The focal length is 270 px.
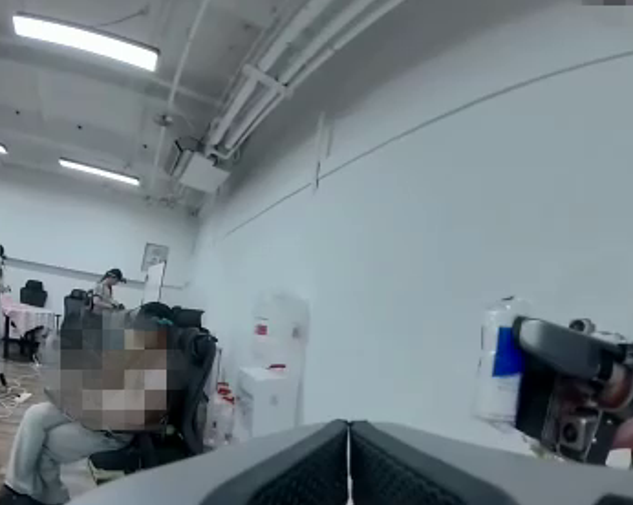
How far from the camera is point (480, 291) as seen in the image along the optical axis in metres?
0.89

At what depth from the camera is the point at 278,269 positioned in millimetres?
2136

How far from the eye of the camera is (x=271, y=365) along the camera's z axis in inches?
60.62

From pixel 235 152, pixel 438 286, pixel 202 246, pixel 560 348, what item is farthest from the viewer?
pixel 202 246

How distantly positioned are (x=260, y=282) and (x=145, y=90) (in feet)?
8.86

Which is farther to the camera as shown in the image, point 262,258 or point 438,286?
point 262,258

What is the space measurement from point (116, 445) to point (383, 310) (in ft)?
4.74

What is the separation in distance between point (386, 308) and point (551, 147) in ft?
3.06

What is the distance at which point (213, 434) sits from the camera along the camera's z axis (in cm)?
193.8

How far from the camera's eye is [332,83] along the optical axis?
2205mm

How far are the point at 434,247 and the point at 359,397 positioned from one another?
30.95 inches

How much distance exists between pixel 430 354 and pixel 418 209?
2.100 ft

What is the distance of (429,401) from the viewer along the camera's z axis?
3.017ft

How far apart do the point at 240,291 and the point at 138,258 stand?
330.2cm

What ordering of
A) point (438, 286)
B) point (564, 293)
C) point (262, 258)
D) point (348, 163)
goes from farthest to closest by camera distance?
point (262, 258), point (348, 163), point (438, 286), point (564, 293)

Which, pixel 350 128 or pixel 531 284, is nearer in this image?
pixel 531 284

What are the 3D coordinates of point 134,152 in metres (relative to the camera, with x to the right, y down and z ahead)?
(-2.946, -1.675, 4.046)

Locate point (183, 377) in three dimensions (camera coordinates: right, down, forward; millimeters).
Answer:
(-699, 631, 1273)

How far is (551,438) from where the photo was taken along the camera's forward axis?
161mm

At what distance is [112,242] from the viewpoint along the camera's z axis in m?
4.49

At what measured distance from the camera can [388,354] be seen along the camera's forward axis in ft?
3.72

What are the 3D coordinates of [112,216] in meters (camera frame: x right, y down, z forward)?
(-3.739, -0.738, 4.534)

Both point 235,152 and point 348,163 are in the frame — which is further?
point 235,152
